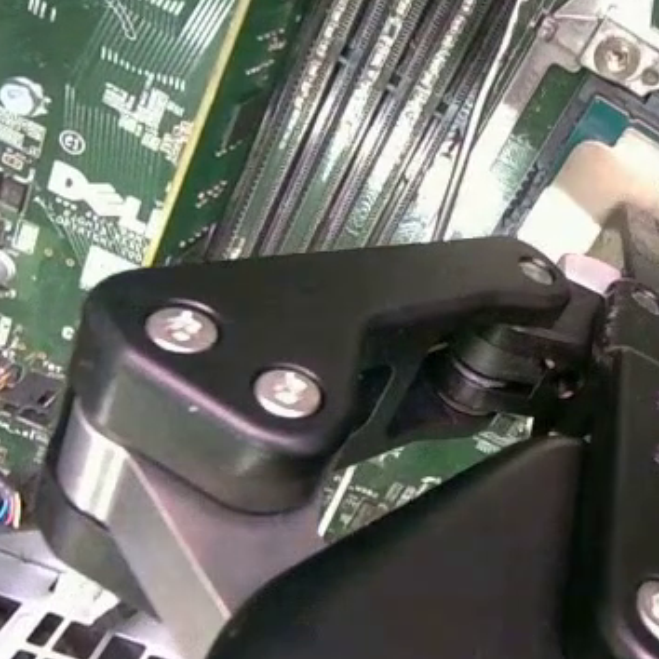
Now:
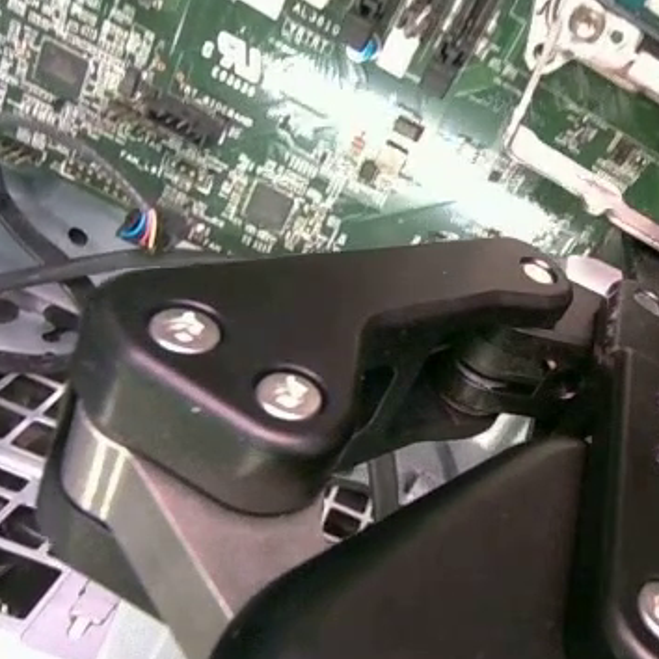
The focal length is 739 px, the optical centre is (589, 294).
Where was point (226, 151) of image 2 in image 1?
hidden
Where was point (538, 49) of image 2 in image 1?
hidden
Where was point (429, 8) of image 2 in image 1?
hidden
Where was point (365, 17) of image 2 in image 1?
hidden
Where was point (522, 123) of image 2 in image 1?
hidden
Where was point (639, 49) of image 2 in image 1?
hidden
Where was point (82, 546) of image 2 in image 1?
on the gripper
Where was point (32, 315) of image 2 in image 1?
out of view
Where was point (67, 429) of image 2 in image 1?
on the gripper
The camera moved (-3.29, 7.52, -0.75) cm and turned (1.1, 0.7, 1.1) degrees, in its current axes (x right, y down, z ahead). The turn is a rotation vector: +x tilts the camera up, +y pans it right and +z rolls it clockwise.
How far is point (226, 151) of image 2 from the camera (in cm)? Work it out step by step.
Same point in image 1: hidden, so can't triangulate
Depth by eye ≈ 19.7 cm
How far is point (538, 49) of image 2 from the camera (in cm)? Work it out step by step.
Same point in image 1: hidden, so can't triangulate
Depth by eye ≈ 18.5 cm
